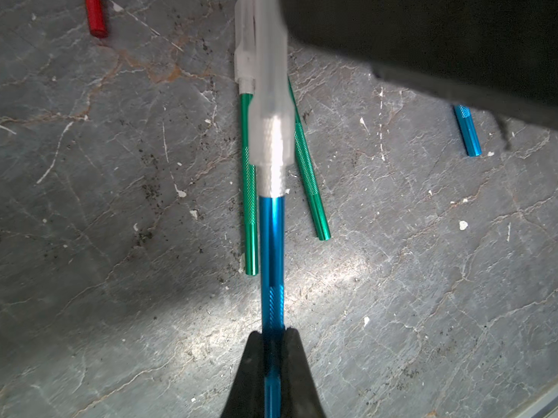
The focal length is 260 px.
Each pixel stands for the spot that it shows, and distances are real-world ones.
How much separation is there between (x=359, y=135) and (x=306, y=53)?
0.189 ft

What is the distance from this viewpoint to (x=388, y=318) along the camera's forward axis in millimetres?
176

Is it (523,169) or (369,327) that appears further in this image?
(523,169)

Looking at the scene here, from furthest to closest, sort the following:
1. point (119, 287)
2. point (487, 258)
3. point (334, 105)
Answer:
point (487, 258), point (334, 105), point (119, 287)

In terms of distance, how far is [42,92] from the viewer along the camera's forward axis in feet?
0.397

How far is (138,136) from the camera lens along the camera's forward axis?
0.435 ft

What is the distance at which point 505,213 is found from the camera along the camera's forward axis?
0.660ft

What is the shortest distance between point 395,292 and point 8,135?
0.232 metres

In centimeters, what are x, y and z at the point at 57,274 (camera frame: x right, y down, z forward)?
(-11.0, 3.0, 12.5)

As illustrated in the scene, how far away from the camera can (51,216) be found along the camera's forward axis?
0.124 metres

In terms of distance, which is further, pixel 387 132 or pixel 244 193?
pixel 387 132

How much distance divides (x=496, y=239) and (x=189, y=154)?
230 mm

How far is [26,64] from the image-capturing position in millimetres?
119

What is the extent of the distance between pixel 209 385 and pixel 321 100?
171 mm

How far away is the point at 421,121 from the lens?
0.178 metres

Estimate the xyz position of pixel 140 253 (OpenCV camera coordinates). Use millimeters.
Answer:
(-74, 22, 135)

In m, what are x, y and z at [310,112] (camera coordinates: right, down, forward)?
(0.019, -0.056, 0.157)

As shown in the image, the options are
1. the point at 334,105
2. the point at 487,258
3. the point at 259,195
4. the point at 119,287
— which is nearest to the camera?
the point at 259,195

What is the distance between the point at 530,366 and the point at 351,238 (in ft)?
0.634

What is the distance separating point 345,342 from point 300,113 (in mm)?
140

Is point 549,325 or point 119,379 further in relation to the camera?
point 549,325

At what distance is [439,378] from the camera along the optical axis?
189mm

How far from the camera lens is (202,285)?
14.3 cm
